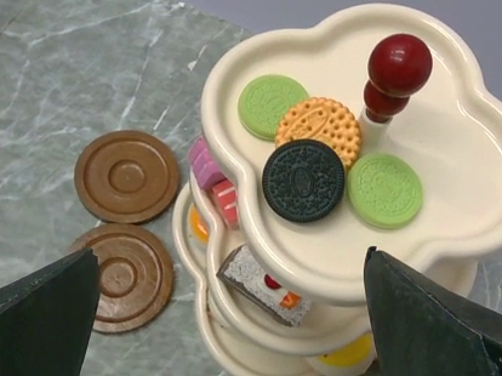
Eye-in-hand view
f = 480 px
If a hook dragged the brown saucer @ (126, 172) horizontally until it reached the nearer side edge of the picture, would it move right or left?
left
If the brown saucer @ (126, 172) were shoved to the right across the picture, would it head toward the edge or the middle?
the middle
